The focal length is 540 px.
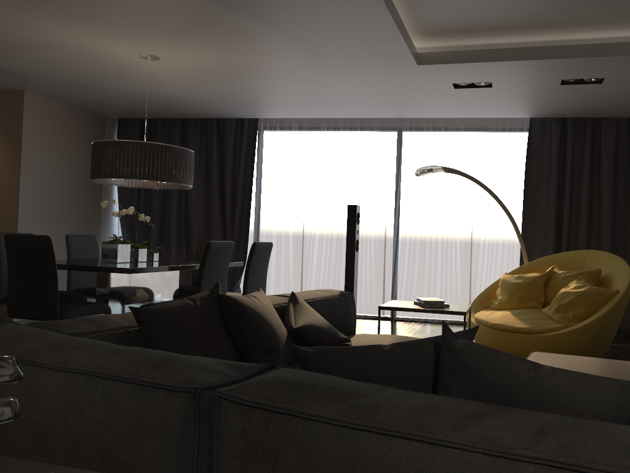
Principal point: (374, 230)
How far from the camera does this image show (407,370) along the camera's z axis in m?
1.32

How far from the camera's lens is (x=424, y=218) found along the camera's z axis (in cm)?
692

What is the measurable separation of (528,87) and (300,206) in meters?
3.37

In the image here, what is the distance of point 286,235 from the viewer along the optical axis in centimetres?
721

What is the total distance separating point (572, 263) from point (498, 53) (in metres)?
2.05

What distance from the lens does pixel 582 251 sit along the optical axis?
199 inches

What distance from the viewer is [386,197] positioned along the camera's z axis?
6985 mm

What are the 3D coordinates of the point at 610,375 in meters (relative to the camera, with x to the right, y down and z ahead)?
(1.06, 0.65, 2.45)

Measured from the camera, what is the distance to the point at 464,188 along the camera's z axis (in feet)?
22.4

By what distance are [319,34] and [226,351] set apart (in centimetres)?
264

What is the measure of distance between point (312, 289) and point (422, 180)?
2026mm

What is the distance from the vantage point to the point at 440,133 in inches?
271

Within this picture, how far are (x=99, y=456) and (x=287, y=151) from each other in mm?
6250

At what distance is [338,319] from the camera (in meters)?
3.33

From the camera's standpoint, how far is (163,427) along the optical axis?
1170 millimetres

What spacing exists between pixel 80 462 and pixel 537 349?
349cm

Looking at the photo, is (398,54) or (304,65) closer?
(398,54)

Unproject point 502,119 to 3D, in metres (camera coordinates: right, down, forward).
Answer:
(1.62, -1.41, 6.81)

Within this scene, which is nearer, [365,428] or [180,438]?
[365,428]

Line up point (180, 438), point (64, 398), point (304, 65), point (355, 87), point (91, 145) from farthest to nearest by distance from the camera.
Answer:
point (91, 145) > point (355, 87) > point (304, 65) > point (64, 398) > point (180, 438)

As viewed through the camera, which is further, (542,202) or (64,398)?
(542,202)

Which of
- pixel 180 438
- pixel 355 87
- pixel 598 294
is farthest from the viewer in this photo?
pixel 355 87

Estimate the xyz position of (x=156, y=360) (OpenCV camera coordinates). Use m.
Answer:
(-0.53, 0.32, 1.32)
